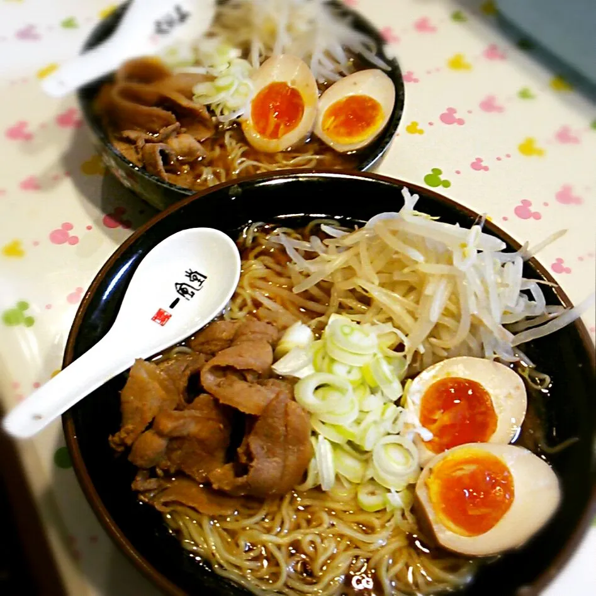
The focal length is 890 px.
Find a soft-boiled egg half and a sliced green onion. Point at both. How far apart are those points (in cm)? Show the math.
Soft-boiled egg half: at (486, 497), depth: about 32.9 cm
Sliced green onion: at (327, 398), depth: about 34.1 cm
Gap across the image: about 6.9 cm
Depth gap = 34.1 - 32.9 = 1.2 cm
Straight-line distance = sqrt(gap across the image^2 + depth gap^2) = sqrt(6.9^2 + 1.2^2) = 7.0 cm
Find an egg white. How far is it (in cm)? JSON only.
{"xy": [520, 511], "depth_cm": 32.5}
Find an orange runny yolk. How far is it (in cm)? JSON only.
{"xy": [470, 491], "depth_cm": 32.9}
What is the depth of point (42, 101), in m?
0.492
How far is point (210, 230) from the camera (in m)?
0.379
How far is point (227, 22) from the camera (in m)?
0.493
